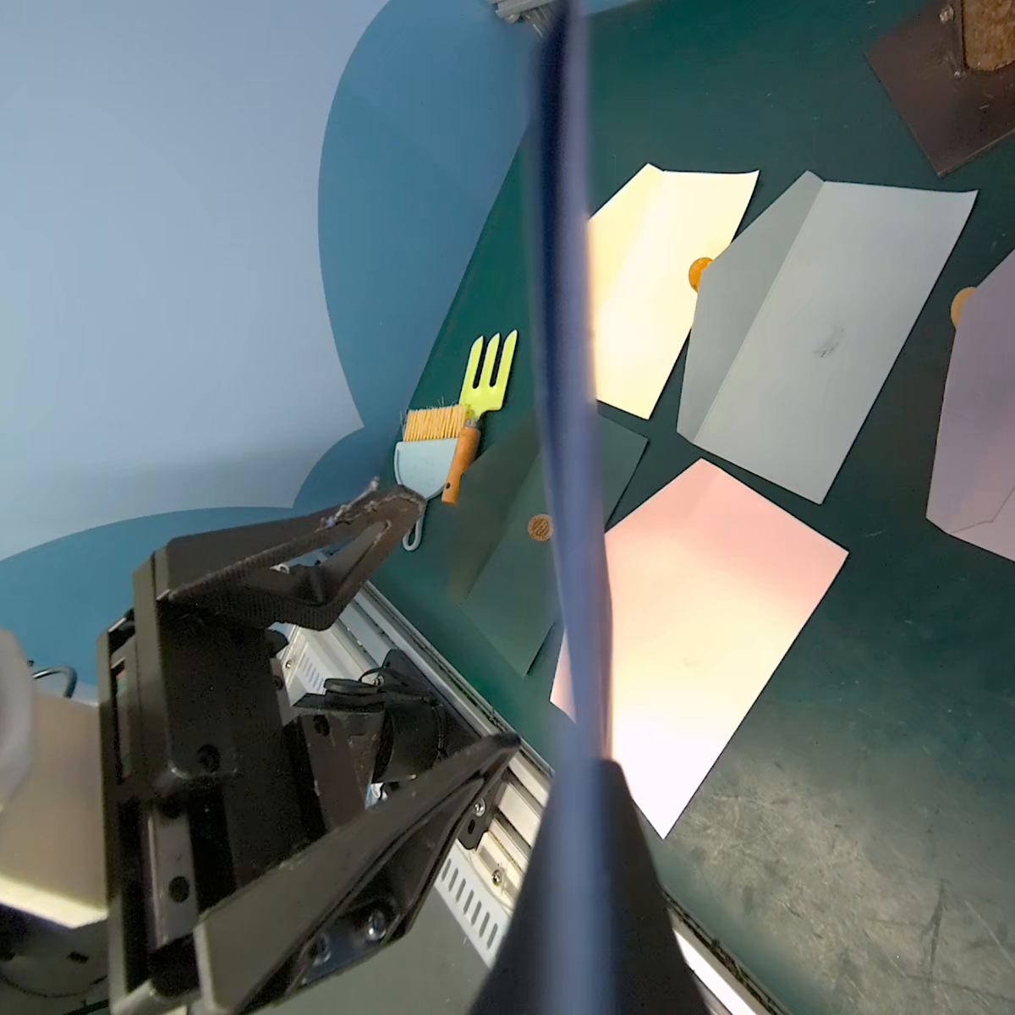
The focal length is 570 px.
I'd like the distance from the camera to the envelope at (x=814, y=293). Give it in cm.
roughly 43.4 cm
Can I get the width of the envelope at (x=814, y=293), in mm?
roughly 143 mm
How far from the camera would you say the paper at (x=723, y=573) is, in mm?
roughly 418 mm
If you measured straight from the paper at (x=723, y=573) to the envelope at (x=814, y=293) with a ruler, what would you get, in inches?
roughly 8.2 in
